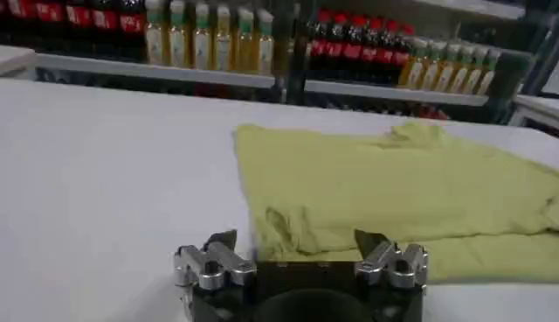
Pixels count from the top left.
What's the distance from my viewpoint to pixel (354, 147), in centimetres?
45.1 centimetres
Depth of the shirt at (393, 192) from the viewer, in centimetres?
34.8 centimetres
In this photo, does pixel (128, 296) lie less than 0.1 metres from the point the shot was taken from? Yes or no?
no
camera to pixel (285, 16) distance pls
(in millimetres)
951 millimetres
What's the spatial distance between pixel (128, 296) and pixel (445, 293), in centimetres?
23.4 centimetres
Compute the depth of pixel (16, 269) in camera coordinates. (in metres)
0.190 metres
